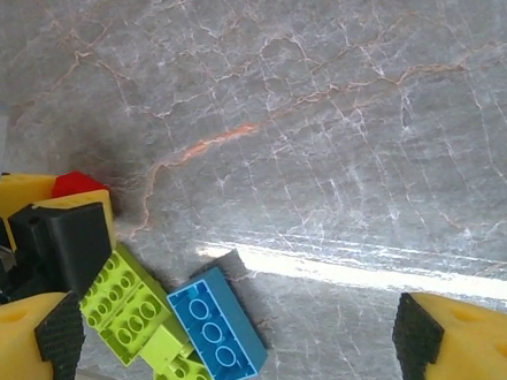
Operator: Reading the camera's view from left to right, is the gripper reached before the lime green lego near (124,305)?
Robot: no
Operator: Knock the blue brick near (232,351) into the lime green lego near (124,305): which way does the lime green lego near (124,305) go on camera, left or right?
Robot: left
